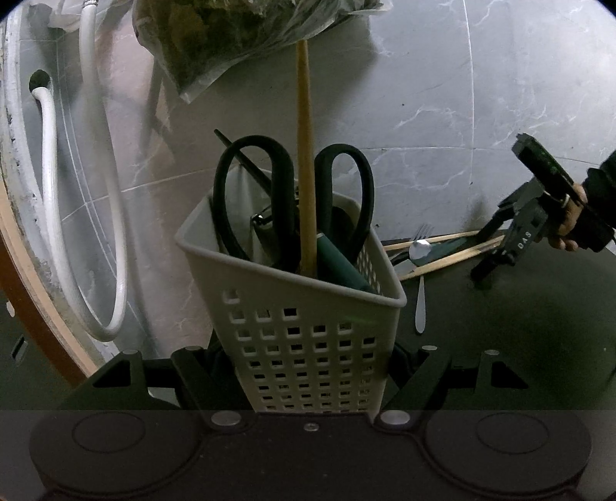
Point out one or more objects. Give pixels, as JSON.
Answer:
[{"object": "white perforated utensil basket", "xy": [308, 339]}, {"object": "tall wooden chopstick", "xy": [306, 154]}, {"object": "green handle", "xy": [339, 262]}, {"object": "white hose", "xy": [51, 192]}]

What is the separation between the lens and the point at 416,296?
1.030 ft

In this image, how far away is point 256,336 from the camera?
106 mm

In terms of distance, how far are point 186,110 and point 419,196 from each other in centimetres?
35.1

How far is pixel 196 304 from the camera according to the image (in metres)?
0.487

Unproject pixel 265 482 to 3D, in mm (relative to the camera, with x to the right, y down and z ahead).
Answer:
(-8, 39, 41)

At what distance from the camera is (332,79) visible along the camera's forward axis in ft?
1.009

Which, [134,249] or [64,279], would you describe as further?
[134,249]

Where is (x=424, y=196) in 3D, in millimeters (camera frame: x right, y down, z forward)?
(172, -103, 398)

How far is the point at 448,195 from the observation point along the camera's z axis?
0.398 m

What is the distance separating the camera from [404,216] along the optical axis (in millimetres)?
414

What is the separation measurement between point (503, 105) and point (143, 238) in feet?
2.008

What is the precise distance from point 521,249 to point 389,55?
0.282 metres

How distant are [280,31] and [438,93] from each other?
0.243 m

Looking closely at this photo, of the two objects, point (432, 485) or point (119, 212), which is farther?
point (119, 212)

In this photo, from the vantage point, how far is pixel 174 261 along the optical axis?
439 mm

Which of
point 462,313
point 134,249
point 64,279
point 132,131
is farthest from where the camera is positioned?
point 134,249

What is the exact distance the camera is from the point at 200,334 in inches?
20.67
